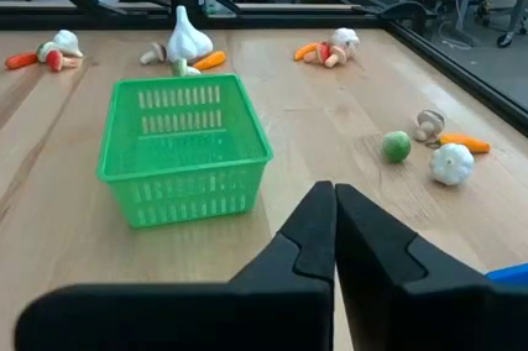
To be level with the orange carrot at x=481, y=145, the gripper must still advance 0.272 metres.
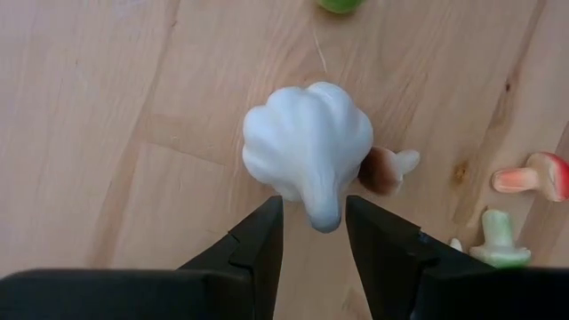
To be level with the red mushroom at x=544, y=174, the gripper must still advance 0.048 metres.
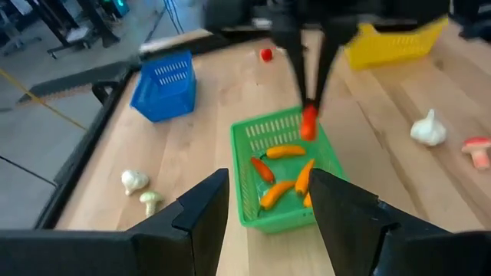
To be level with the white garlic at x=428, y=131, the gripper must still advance 0.186 metres.
